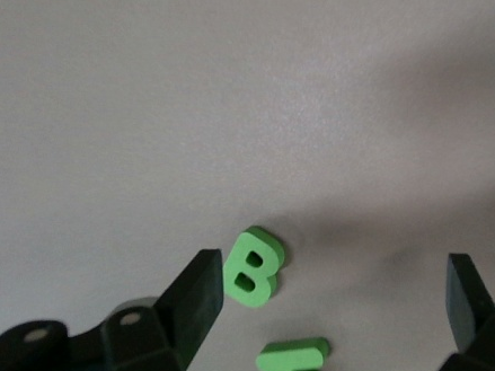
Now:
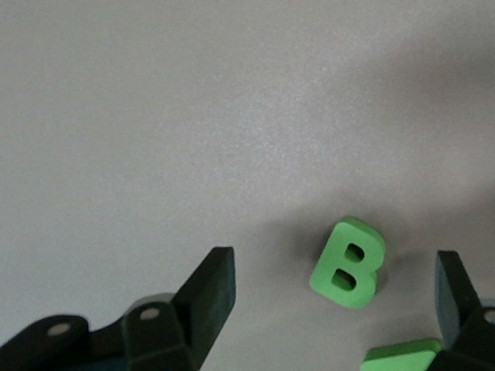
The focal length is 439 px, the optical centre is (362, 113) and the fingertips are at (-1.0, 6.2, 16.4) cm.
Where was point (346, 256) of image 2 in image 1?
[248, 261]
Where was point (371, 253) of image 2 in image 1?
[269, 260]
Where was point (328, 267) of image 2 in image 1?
[232, 271]
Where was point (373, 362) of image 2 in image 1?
[266, 356]
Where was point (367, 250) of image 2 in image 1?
[265, 258]
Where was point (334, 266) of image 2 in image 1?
[237, 270]
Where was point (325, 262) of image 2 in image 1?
[229, 266]
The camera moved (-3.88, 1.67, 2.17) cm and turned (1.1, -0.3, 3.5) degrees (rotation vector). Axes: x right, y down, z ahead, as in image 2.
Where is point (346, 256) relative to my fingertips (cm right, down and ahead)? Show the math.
Same point in image 1: (248, 261)
Lens distortion: small
Without the rotation = (248, 261) rotated by (-1.1, 0.3, -3.5) degrees = (259, 277)
Parallax in x = 259 − 346 = -87 px
Pixels from centre = 259 − 362 = -103 px
Depth = (focal length × move right − pixels from centre × move ahead) / parallax = (439 × (-3.88) − (-103) × 2.17) / (-87) = (-1703.32 − (-223.51)) / (-87) = -1479.81 / (-87) = 17.0 cm
Right of the camera = (x − centre x) × depth / focal length = (346 − 362) × 17.0 / 439 = -0.6 cm
Down from the camera = (y − centre y) × depth / focal length = (256 − 113) × 17.0 / 439 = 5.5 cm
Offset = (right, down, depth) − fingertips = (-0.6, 5.5, 17.0) − (-1.0, 6.2, 16.4) = (0.4, -0.7, 0.6) cm
Is that point where the fingertips would close? maybe
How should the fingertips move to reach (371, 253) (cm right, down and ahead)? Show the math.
Same point in image 1: (269, 260)
Lens distortion: small
Without the rotation = (269, 260) rotated by (-1.1, 0.3, -3.5) degrees = (280, 275)
Parallax in x = 280 − 371 = -91 px
Pixels from centre = 280 − 362 = -82 px
Depth = (focal length × move right − pixels from centre × move ahead) / parallax = (439 × (-3.88) − (-82) × 2.17) / (-91) = (-1703.32 − (-177.94)) / (-91) = -1525.38 / (-91) = 16.8 cm
Right of the camera = (x − centre x) × depth / focal length = (371 − 362) × 16.8 / 439 = 0.3 cm
Down from the camera = (y − centre y) × depth / focal length = (253 − 113) × 16.8 / 439 = 5.4 cm
Offset = (right, down, depth) − fingertips = (0.3, 5.4, 16.8) − (-1.0, 6.2, 16.4) = (1.3, -0.8, 0.4) cm
Is that point where the fingertips would close? yes
